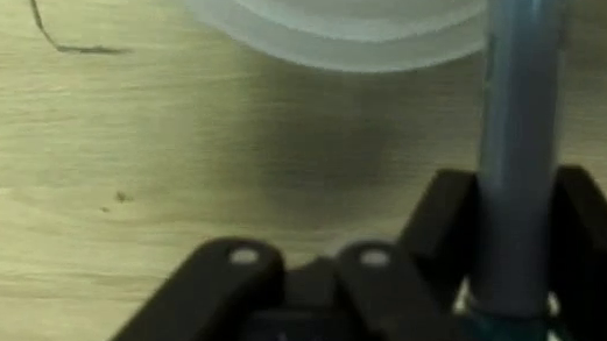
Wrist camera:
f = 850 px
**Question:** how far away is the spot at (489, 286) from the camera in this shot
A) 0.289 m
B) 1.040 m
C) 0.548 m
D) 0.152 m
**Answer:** D)

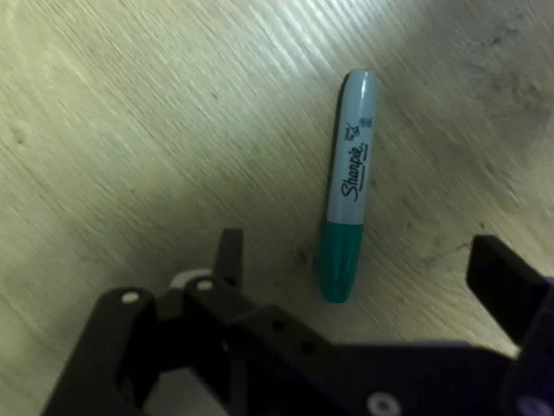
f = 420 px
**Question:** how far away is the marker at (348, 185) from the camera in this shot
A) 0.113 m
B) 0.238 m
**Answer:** B)

